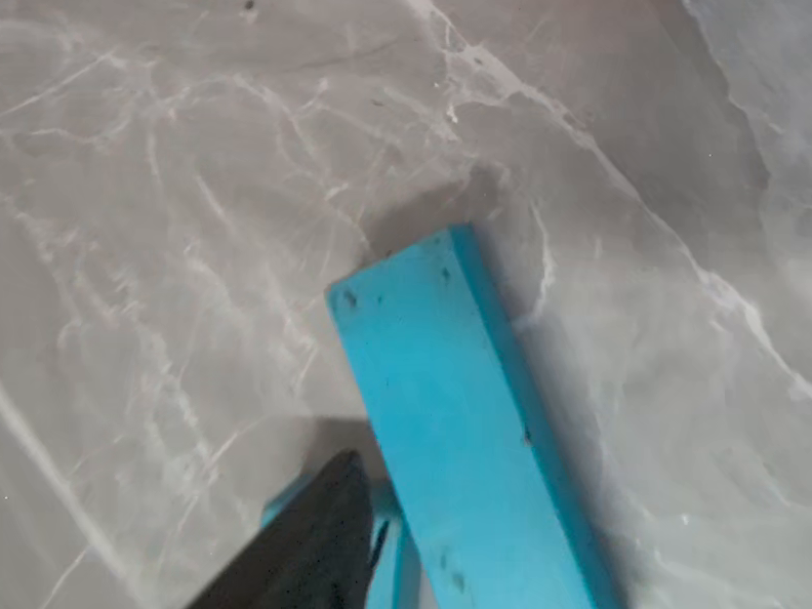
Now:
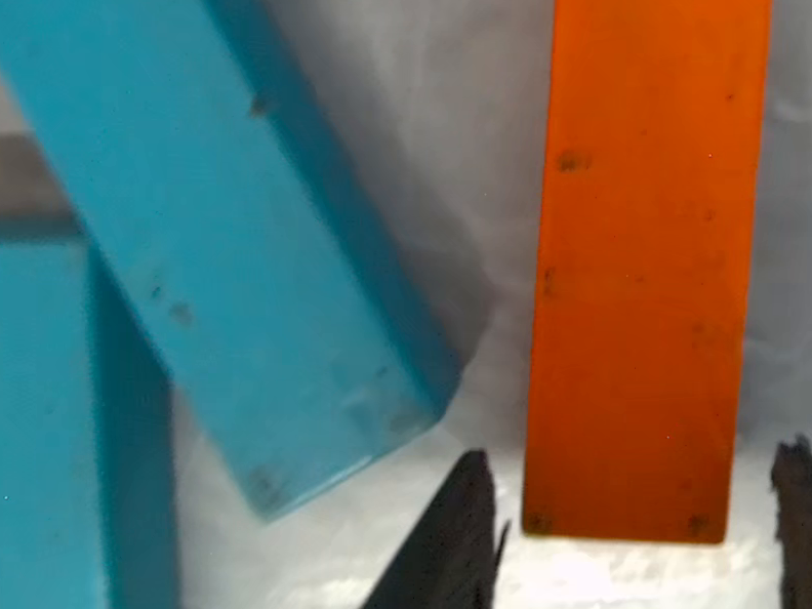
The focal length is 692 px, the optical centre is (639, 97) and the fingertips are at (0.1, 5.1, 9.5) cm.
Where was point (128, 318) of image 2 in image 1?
[421, 578]
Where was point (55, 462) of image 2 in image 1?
out of view
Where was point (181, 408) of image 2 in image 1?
out of view
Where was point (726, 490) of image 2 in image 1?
out of view
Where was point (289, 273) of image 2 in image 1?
[535, 557]
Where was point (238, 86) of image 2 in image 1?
[516, 422]
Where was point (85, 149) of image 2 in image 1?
[410, 453]
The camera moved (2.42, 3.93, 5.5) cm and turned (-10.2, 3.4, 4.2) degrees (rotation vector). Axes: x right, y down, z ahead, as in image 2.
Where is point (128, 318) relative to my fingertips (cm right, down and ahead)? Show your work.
Same point in image 1: (421, 578)
Lens distortion: small
Without the rotation = (421, 578) rotated by (10.2, -3.4, -4.2) degrees = (428, 435)
Disparity in x = 428 - 128 = 300 px
Pixels from centre = 428 - 639 = -211 px
Depth = (focal length * move right - pixels from centre * move ahead) / disparity = (692 * 2.42 - (-211) * 5.5) / 300 = (1674.64 - (-1160.5)) / 300 = 2835.14 / 300 = 9.5 cm
Right of the camera ≈ -7.1 cm
Down from the camera ≈ 2.8 cm
From the fingertips = (right, down, depth) - fingertips = (-7.1, 2.8, 9.5) - (0.1, 5.1, 9.5) = (-7.2, -2.3, 0.0) cm
Between the fingers? no
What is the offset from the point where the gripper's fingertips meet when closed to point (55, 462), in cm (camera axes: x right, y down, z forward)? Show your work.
Same point in image 1: out of view, so can't triangulate
Estimated depth ≈ 9.7 cm
Right of the camera ≈ -8.2 cm
Down from the camera ≈ 4.8 cm
From the fingertips = (right, down, depth) - fingertips = (-8.2, 4.8, 9.7) - (0.1, 5.1, 9.5) = (-8.3, -0.3, 0.2) cm
Between the fingers? no
